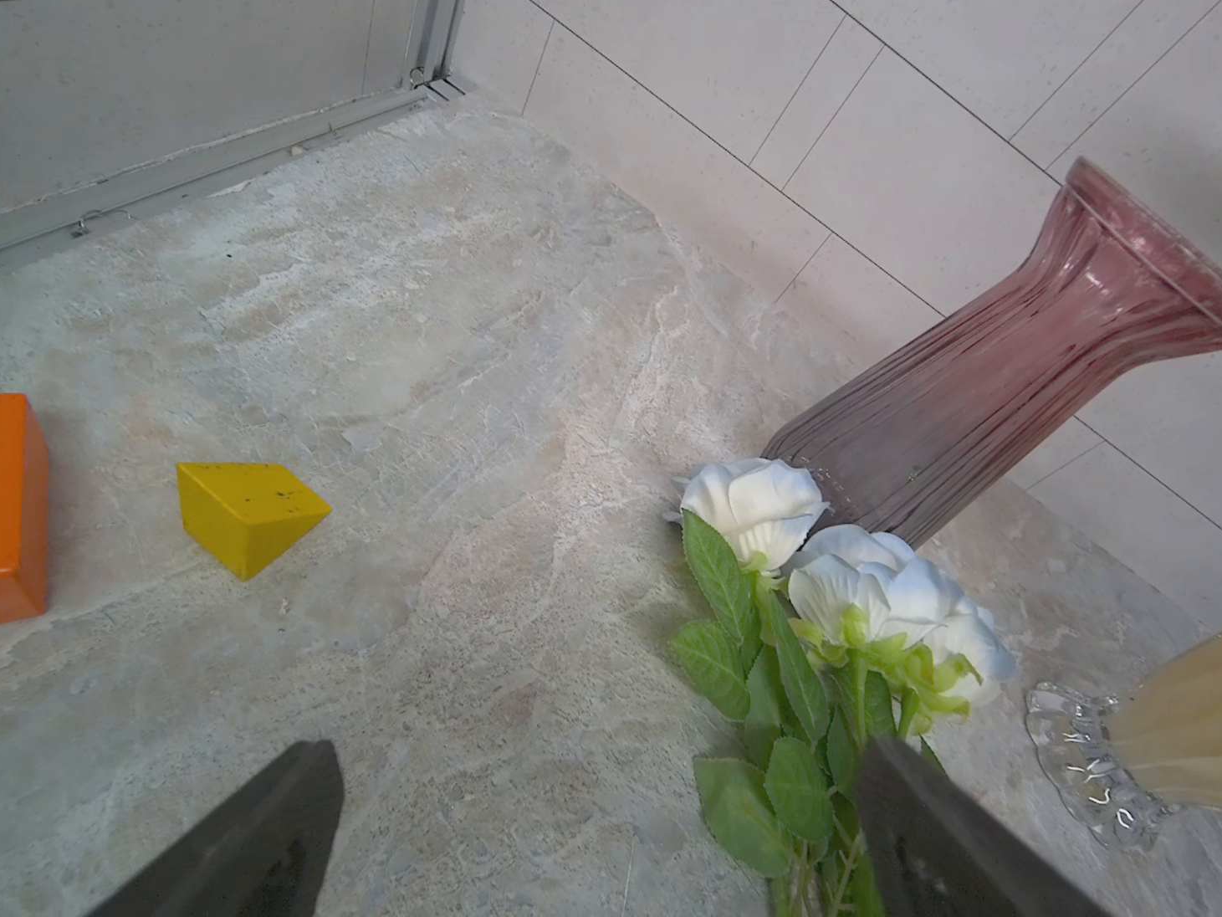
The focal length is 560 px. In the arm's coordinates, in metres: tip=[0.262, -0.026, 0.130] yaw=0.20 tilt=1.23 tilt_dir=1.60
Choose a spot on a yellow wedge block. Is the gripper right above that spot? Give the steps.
Yellow wedge block: pixel (253, 510)
Spot straight below the gripper: (427, 854)
Offset right in the picture ≈ -0.081 m
Offset up in the picture ≈ 0.078 m
Picture right, in the arm's axes = (cos(yaw), sin(yaw)) = (cos(0.20), sin(0.20)) = (0.980, 0.199)
Picture up, in the arm's axes = (-sin(yaw), cos(yaw)) = (-0.199, 0.980)
Move = offset right × picture right + offset up × picture up = -0.081 × (0.980, 0.199) + 0.078 × (-0.199, 0.980) = (-0.095, 0.060) m
New position = tip + move = (0.262, -0.026) + (-0.095, 0.060) = (0.167, 0.034) m
Distance to move = √((-0.095)² + 0.060²) = 0.112 m
Lined up (within 0.02 m)? 0.112 ≥ 0.02, so no
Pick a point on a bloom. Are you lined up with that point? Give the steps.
Bloom: pixel (760, 500)
Spot straight below the gripper: (427, 854)
Offset right in the picture ≈ 0.118 m
Offset up in the picture ≈ 0.131 m
Picture right, in the arm's axes = (cos(yaw), sin(yaw)) = (cos(0.20), sin(0.20)) = (0.980, 0.199)
Picture up, in the arm's axes = (-sin(yaw), cos(yaw)) = (-0.199, 0.980)
Move = offset right × picture right + offset up × picture up = 0.118 × (0.980, 0.199) + 0.131 × (-0.199, 0.980) = (0.090, 0.152) m
New position = tip + move = (0.262, -0.026) + (0.090, 0.152) = (0.352, 0.126) m
Distance to move = √(0.090² + 0.152²) = 0.177 m
Lined up (within 0.02 m)? 0.177 ≥ 0.02, so no
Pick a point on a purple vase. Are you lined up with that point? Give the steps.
Purple vase: pixel (1117, 298)
Spot straight below the gripper: (427, 854)
Offset right in the picture ≈ 0.200 m
Offset up in the picture ≈ 0.165 m
Picture right, in the arm's axes = (cos(yaw), sin(yaw)) = (cos(0.20), sin(0.20)) = (0.980, 0.199)
Picture up, in the arm's axes = (-sin(yaw), cos(yaw)) = (-0.199, 0.980)
Move = offset right × picture right + offset up × picture up = 0.200 × (0.980, 0.199) + 0.165 × (-0.199, 0.980) = (0.163, 0.202) m
New position = tip + move = (0.262, -0.026) + (0.163, 0.202) = (0.425, 0.176) m
Distance to move = √(0.163² + 0.202²) = 0.260 m
Lined up (within 0.02 m)? 0.260 ≥ 0.02, so no
